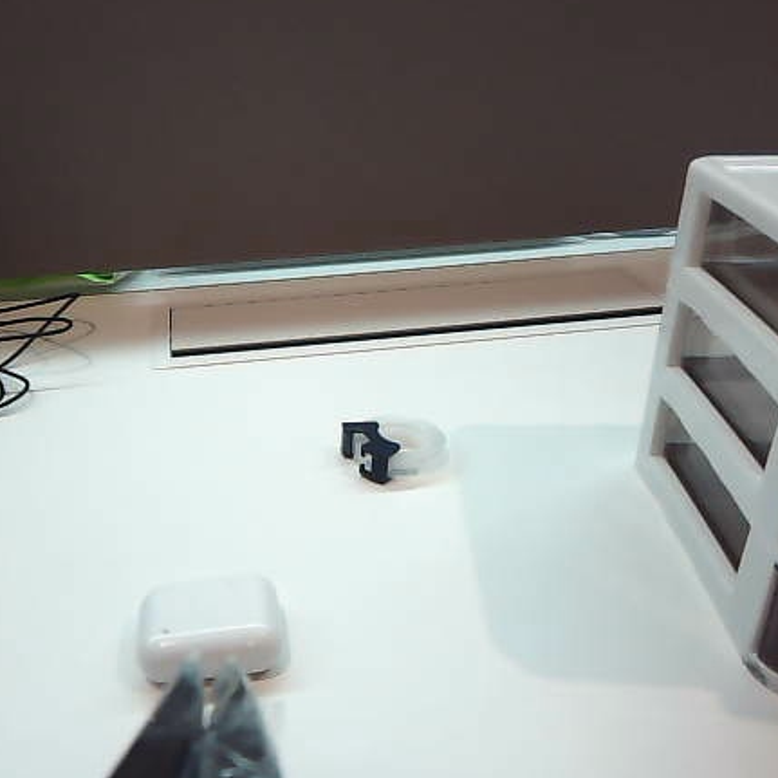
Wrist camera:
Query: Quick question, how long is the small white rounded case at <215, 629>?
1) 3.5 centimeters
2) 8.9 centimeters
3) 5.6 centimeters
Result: 3
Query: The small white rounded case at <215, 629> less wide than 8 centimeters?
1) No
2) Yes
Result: 2
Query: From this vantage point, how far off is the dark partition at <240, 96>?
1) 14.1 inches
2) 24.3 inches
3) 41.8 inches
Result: 2
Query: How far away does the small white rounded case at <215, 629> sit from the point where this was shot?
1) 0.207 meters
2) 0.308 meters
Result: 2
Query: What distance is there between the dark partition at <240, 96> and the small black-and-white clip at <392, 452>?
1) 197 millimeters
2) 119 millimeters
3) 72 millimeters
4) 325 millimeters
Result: 4
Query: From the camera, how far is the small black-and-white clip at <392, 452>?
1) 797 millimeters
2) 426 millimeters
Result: 2
